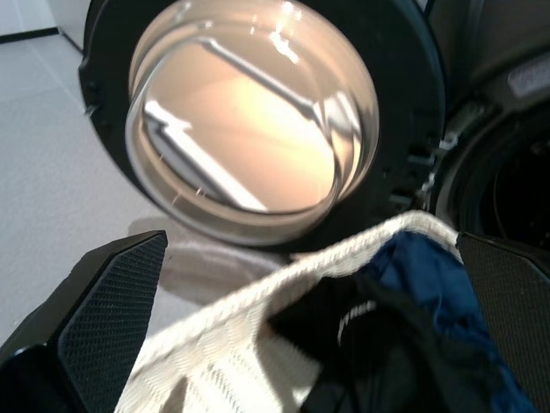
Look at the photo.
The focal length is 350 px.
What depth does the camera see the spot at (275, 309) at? That's 13.1 in.
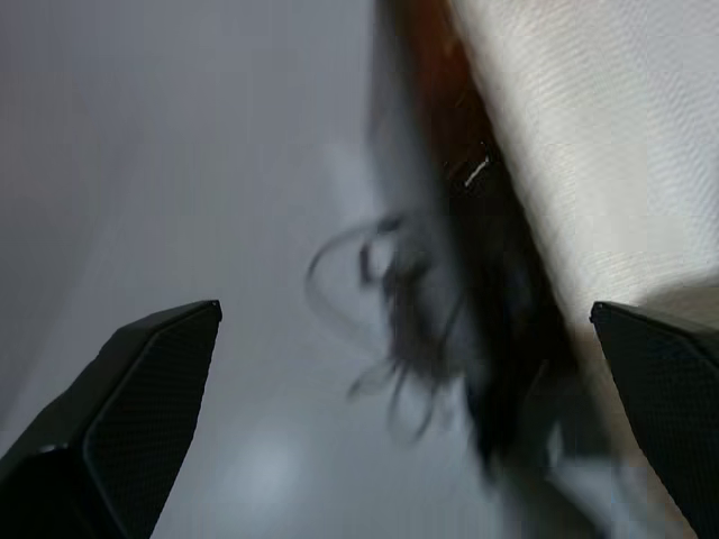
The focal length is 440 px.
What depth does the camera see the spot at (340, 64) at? That's 25.6 in.
